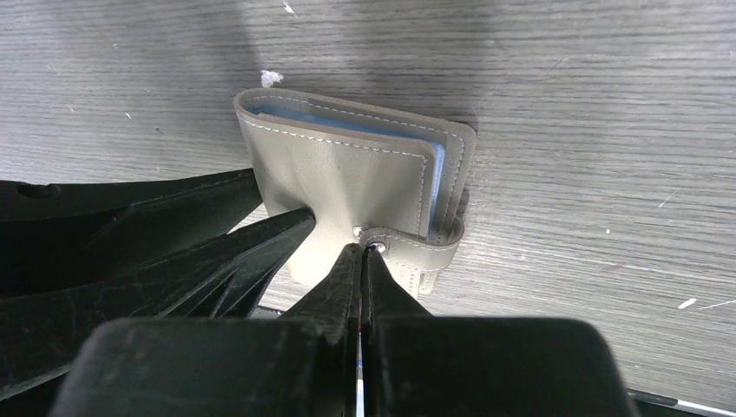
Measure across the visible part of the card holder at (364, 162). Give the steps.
Real span ~ 7.6 cm
Opposite edges: (258, 181), (455, 209)
Apparent span = sqrt((455 - 258)**2 + (209 - 181)**2) = 199 px
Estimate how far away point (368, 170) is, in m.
0.12
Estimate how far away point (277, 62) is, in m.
0.12
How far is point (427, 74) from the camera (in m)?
0.11
